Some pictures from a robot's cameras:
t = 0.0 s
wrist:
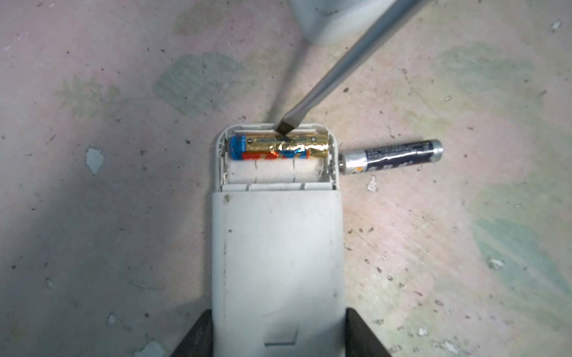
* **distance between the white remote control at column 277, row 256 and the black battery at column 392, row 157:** 0.06 m.
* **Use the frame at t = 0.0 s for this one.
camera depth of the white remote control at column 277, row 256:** 0.08 m.
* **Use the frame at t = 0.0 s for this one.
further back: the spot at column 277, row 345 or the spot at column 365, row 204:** The spot at column 365, row 204.
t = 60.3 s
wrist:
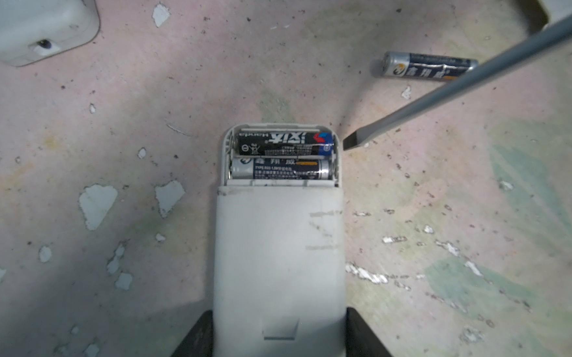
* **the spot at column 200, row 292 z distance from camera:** 0.10 m.
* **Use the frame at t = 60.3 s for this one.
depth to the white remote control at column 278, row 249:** 0.08 m.
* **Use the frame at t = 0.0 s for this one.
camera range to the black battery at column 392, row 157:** 0.10 m.
